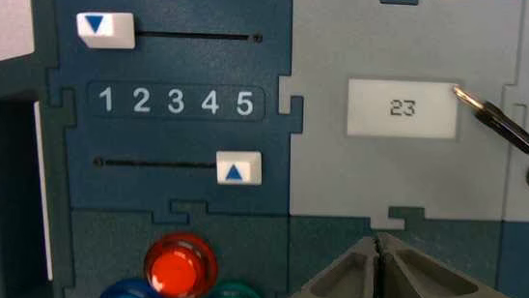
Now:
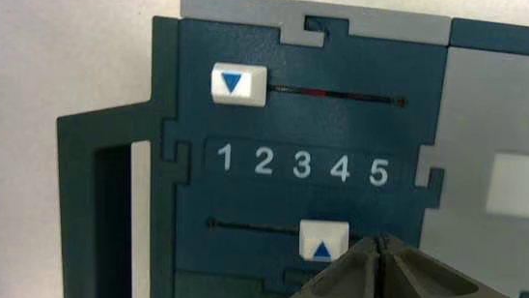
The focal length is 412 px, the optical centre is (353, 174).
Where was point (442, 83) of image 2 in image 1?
[292, 19]
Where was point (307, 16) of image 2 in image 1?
out of view
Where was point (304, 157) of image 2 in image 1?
[177, 94]
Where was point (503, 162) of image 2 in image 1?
[357, 86]
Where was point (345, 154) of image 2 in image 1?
[213, 89]
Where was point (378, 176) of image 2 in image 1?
[245, 107]
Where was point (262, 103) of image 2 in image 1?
[131, 46]
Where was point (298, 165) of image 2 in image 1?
[172, 102]
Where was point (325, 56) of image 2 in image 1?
[186, 2]
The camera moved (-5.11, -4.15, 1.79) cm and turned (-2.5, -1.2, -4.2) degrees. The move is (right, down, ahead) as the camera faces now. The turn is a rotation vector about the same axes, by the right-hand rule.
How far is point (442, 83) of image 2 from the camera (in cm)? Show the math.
In image 1: (292, 19)
Lens distortion: small
Corrected for the turn = (292, 19) rotated by (2.5, 1.2, 4.2) degrees = (312, -5)
Shift in x = 312 − 442 = -130 px
Pixels from centre = 312 − 353 = -41 px
Depth = (focal length × move right − pixels from centre × move ahead) / shift = (412 × (-5.11) − (-41) × 1.79) / (-130) = (-2105.32 − (-73.39)) / (-130) = -2031.93 / (-130) = 15.6 cm
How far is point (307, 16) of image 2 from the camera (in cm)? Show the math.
In image 1: out of view, so can't triangulate
Depth by eye ≈ 15.1 cm
